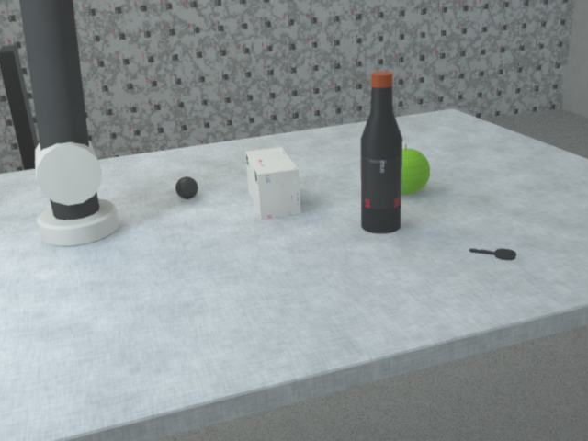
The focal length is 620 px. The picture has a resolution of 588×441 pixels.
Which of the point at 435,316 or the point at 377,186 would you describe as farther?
the point at 377,186

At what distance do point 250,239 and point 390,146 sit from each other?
246 millimetres

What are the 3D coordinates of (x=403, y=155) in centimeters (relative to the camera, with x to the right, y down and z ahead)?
(18.1, -10.7, 103.3)

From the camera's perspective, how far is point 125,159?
1.337m

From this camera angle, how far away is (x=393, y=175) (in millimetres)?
895

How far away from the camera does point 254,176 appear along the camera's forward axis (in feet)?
3.322

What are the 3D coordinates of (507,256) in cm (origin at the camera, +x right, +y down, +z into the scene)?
(28.5, 4.8, 83.5)

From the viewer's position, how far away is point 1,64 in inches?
90.08

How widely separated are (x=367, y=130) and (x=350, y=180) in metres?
0.269

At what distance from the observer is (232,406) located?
611mm

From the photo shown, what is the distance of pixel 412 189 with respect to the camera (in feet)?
3.413

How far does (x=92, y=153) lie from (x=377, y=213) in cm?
42.7

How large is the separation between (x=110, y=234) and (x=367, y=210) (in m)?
0.402

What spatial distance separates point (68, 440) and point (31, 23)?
0.562 meters

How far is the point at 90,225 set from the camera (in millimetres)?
935

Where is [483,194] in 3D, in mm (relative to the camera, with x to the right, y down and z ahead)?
(319, -44, 1052)

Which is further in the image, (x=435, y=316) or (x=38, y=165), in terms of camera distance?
(x=38, y=165)

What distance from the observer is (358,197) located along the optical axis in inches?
42.08

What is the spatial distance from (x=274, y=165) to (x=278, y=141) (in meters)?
0.408

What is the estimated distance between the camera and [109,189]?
116.6 centimetres
